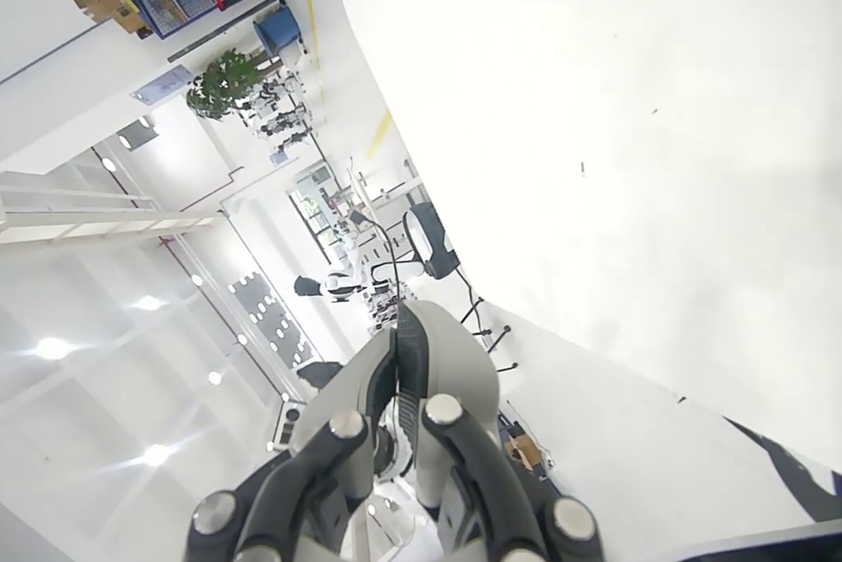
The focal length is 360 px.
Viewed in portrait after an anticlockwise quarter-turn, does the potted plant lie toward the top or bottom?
Bottom.
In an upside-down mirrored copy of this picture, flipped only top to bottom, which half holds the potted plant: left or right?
Left.
